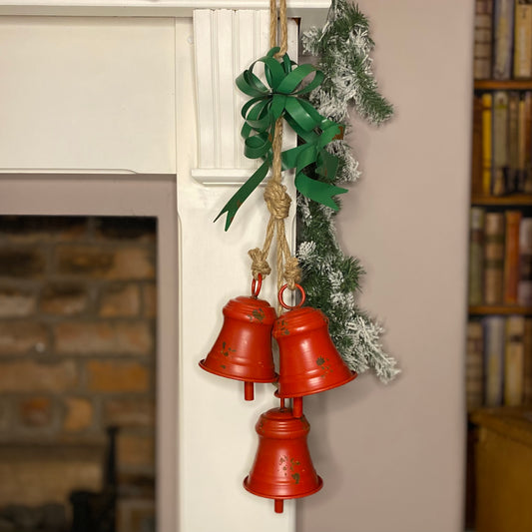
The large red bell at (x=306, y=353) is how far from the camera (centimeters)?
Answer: 101 cm.
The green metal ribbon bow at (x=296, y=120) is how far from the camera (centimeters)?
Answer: 103 cm.
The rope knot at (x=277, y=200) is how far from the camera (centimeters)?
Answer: 105 cm.
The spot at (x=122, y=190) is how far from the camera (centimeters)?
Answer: 119 cm.
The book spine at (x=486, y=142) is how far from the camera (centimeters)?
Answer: 185 cm.
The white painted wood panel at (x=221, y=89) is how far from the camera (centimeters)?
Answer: 108 cm.
